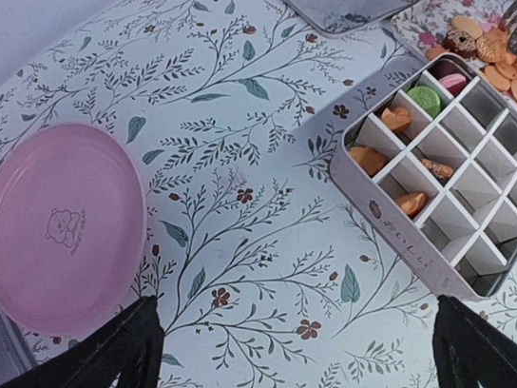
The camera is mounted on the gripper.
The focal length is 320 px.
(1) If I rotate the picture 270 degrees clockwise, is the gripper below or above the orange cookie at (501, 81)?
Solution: Below
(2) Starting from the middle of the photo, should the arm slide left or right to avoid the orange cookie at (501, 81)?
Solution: Left
